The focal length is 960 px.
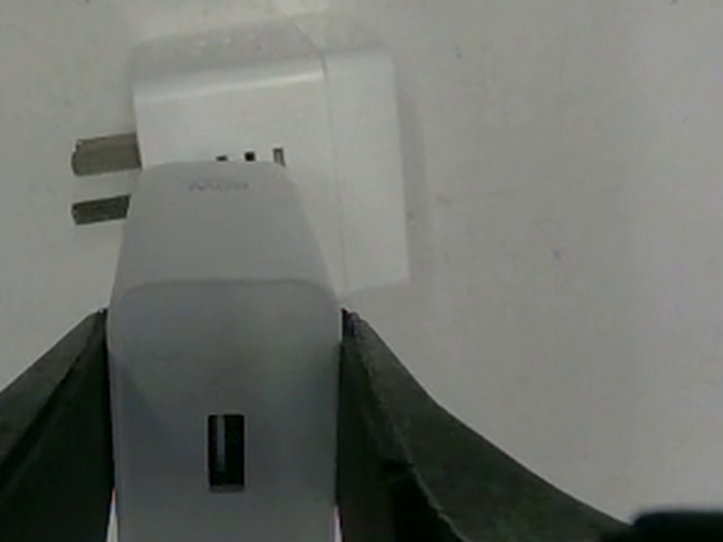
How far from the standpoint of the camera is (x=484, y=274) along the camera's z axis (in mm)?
301

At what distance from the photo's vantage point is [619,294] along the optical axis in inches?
12.33

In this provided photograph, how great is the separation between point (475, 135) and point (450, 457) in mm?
202

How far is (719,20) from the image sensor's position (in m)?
0.285

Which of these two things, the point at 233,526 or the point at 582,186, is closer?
the point at 233,526

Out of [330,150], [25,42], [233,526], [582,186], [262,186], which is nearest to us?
[233,526]

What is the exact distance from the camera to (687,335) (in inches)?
12.77

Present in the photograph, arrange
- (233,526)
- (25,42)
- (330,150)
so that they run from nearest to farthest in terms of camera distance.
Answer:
(233,526) < (330,150) < (25,42)

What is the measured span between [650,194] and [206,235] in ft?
0.654

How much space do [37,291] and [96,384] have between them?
16.6cm

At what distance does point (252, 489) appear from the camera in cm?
13.5

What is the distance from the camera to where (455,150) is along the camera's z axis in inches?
11.16

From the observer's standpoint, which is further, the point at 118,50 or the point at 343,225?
the point at 118,50

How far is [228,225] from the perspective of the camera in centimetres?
14.1

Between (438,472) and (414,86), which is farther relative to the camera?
(414,86)

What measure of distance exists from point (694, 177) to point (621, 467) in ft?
0.338

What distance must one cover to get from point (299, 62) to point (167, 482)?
109mm

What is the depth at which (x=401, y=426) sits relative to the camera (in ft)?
0.323

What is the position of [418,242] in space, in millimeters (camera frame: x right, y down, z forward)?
(17, -9, 292)

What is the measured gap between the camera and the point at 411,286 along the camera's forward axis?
0.976 ft

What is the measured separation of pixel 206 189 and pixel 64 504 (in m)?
0.066

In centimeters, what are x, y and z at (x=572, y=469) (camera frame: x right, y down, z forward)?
(7.0, 6.7, 33.6)

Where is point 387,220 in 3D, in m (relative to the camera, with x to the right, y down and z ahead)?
(0.006, -0.012, 0.224)
